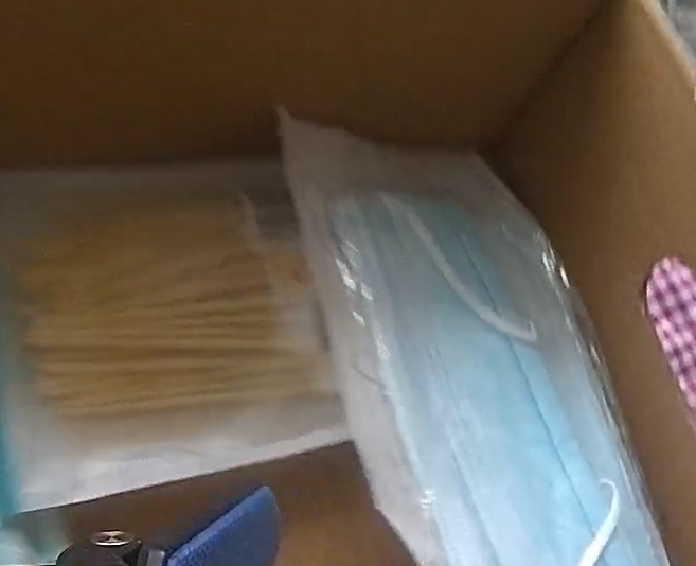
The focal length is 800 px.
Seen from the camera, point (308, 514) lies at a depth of 22.0 centimetres.
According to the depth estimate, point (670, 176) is 23.8 centimetres from the camera.
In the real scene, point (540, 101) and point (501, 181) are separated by 3.5 centimetres, point to point.
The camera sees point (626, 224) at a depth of 25.7 centimetres.
